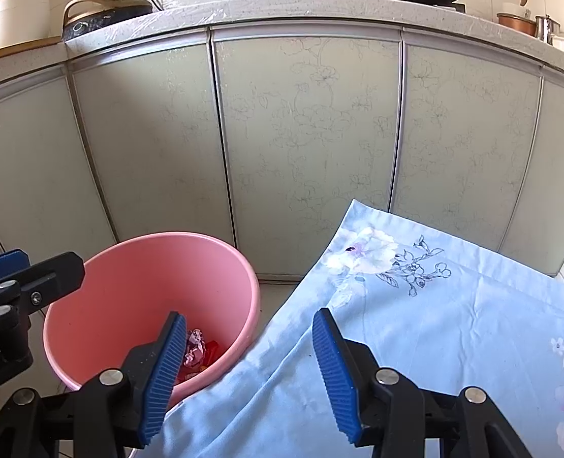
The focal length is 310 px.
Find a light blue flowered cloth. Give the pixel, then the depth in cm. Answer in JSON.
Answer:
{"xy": [426, 359], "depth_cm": 22.5}

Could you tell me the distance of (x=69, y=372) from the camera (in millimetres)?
217

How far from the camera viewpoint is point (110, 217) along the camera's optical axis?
0.839 m

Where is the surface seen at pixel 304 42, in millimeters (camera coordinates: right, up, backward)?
(55, 377, -556)

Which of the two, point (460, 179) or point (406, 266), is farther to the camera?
point (460, 179)

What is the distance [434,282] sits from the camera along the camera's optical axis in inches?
11.50

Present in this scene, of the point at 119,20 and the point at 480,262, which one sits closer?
the point at 480,262

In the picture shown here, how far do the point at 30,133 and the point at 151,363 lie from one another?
2.311 feet

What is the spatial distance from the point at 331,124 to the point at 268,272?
46.4 centimetres

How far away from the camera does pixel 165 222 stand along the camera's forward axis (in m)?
0.836

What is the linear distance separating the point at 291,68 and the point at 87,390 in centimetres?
65.2

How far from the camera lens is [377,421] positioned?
0.064m

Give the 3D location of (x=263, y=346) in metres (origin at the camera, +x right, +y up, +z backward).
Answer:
(-0.013, -0.093, -0.236)

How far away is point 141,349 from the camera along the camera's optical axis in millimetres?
88

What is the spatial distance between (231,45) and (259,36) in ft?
0.202

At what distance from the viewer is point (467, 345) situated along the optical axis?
231mm

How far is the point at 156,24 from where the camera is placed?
0.523m

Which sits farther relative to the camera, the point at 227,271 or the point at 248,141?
the point at 248,141
